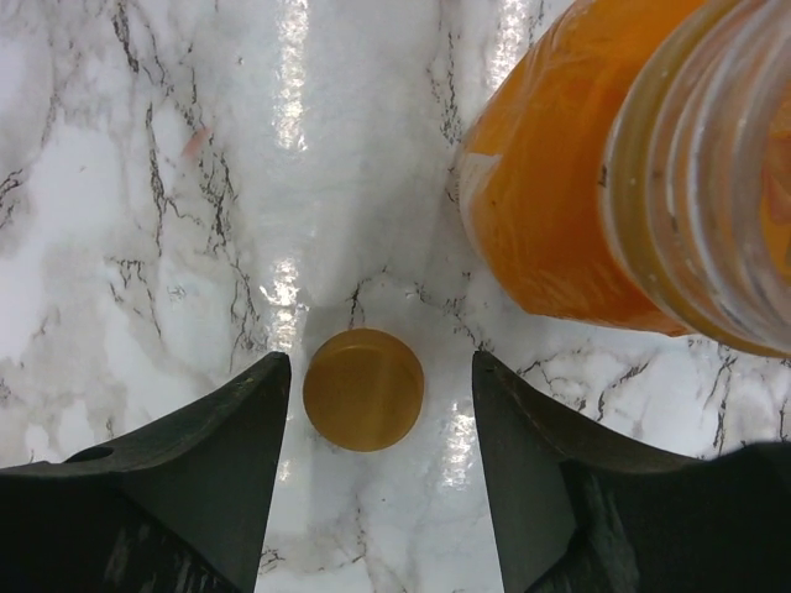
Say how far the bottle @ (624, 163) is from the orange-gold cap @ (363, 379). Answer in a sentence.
distance from the bottle @ (624, 163) to the orange-gold cap @ (363, 379) is roughly 112 millimeters
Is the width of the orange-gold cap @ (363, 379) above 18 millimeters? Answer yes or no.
yes
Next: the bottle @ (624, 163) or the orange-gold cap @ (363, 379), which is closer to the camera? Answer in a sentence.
Out of the bottle @ (624, 163) and the orange-gold cap @ (363, 379), closest to the camera is the bottle.
